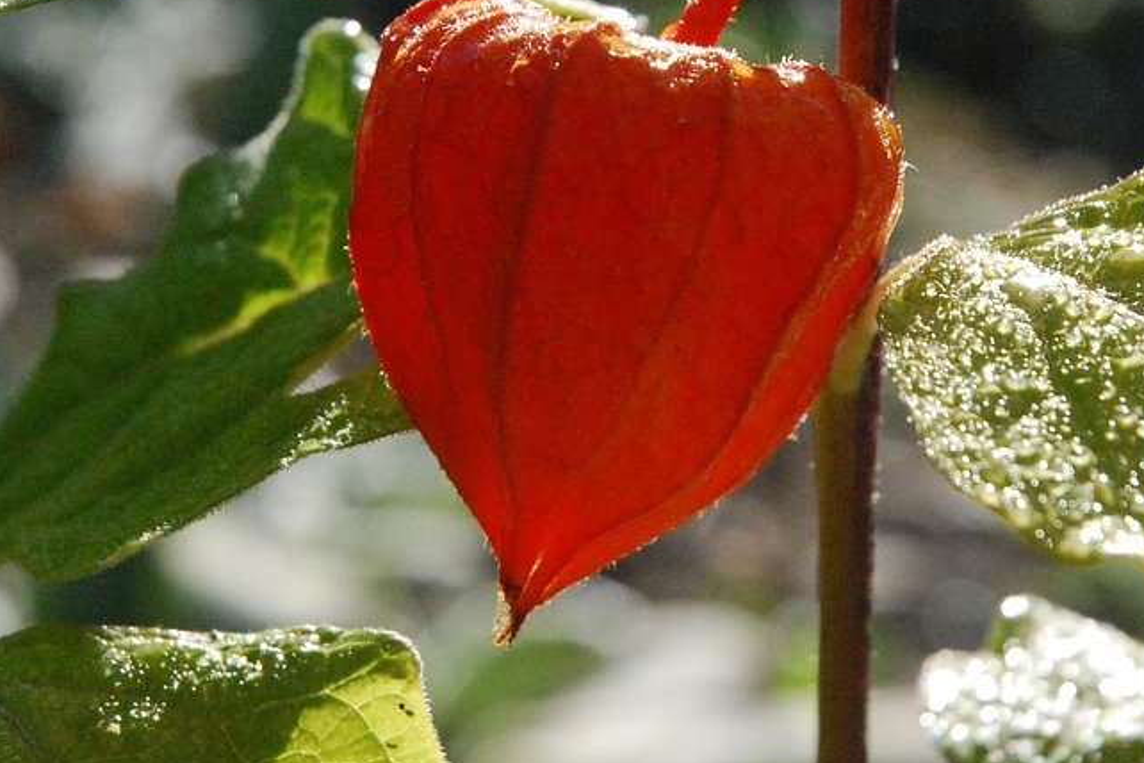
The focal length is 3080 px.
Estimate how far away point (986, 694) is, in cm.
33.8
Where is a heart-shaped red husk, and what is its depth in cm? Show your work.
Position in the image: (606, 266)
Edges: (588, 573), (615, 25)
Span in pixels = √((615 - 588)² + (573 - 25)²) = 549 px
Actual span ≈ 4.3 cm
Depth = focal length × actual span / span in pixels = 3080 × 4.3 / 549 = 24.1 cm
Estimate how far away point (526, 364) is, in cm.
24.0
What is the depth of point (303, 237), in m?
0.328
